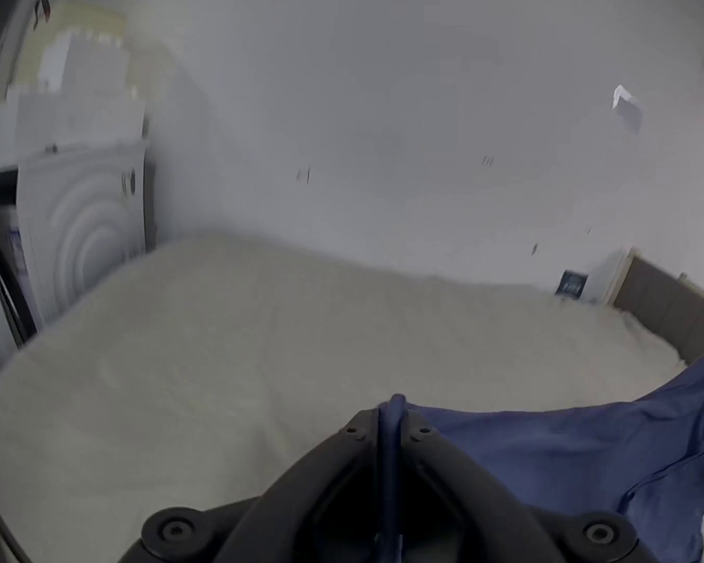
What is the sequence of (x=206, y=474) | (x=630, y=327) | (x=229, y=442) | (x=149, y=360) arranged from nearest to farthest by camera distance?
(x=206, y=474) → (x=229, y=442) → (x=149, y=360) → (x=630, y=327)

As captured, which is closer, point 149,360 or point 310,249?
point 149,360

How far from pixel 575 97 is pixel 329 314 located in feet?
4.169

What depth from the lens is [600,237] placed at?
1061 millimetres

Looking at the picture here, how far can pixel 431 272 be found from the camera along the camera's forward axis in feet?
3.747

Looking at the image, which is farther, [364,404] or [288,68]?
[288,68]

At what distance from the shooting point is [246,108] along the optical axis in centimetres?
89.5

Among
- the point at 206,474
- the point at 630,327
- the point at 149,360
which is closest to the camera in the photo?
the point at 206,474

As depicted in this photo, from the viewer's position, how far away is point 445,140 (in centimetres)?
93.3

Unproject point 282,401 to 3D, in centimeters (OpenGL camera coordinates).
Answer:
(-11.6, -19.0, -44.1)

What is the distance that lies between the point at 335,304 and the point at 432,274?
54.3cm

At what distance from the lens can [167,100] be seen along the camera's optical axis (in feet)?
2.828

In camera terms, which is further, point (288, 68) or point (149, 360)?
point (288, 68)

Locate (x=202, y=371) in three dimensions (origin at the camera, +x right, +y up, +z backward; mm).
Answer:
(-261, -152, -457)

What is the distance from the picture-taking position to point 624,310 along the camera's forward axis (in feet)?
3.279

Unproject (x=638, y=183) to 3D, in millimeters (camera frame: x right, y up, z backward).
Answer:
(1405, 512, -925)

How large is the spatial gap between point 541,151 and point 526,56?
394mm

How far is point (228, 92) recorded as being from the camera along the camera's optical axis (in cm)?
86.7

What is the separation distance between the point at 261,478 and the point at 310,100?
1.041m

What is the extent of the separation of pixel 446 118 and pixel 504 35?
43.7 centimetres

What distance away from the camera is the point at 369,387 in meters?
0.502

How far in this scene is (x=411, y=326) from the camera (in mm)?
715

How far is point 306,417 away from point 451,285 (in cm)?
76.8
